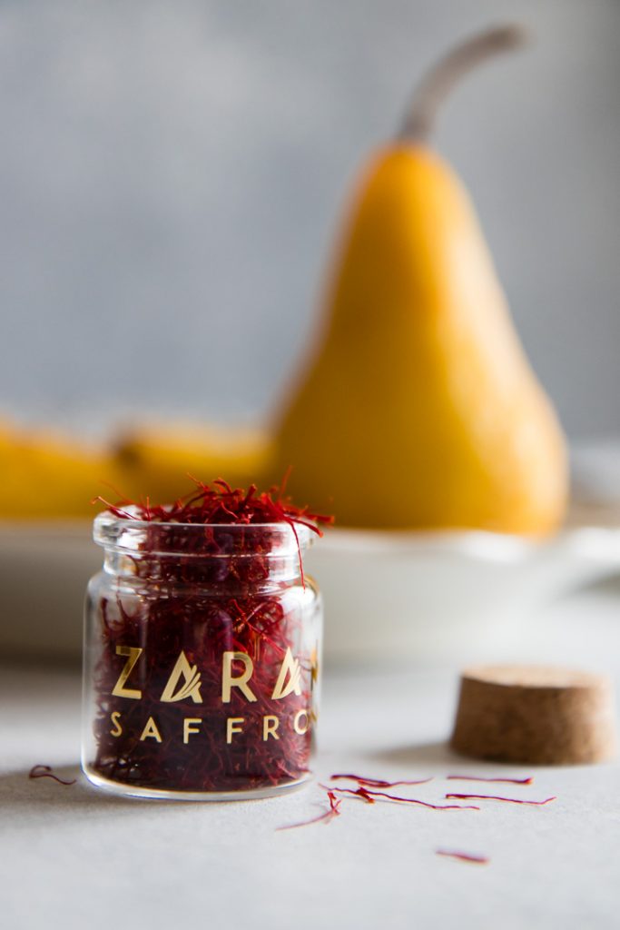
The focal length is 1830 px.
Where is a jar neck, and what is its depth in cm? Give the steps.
Location: (201, 552)
Opposite edges: (95, 541), (302, 556)
Apparent span = sqrt((302 - 95)^2 + (556 - 541)^2) = 208 px
Real span ≈ 3.3 cm
Distance from the camera = focal length * real span / apparent span = 1830 * 3.3 / 208 = 29.0 cm
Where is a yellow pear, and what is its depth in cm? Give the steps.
Location: (422, 358)
Opposite edges: (429, 75), (429, 526)
Apparent span = 526 - 75 = 451 px
Real span ≈ 11.2 cm
Distance from the camera = focal length * real span / apparent span = 1830 * 11.2 / 451 = 45.4 cm
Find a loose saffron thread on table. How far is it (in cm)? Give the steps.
Location: (398, 798)
Opposite edges: (333, 788), (477, 809)
Apparent span = sqrt((477 - 333)^2 + (809 - 788)^2) = 146 px
Real span ≈ 2.4 cm
Distance from the camera = focal length * real span / apparent span = 1830 * 2.4 / 146 = 30.1 cm
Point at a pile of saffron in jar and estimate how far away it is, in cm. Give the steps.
Location: (202, 648)
Opposite edges: (186, 796), (220, 479)
Apparent span = sqrt((220 - 186)^2 + (796 - 479)^2) = 319 px
Real span ≈ 5.1 cm
Distance from the camera = focal length * real span / apparent span = 1830 * 5.1 / 319 = 29.3 cm
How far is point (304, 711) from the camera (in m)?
0.300
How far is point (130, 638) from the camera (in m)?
0.293
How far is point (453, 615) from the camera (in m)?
0.421
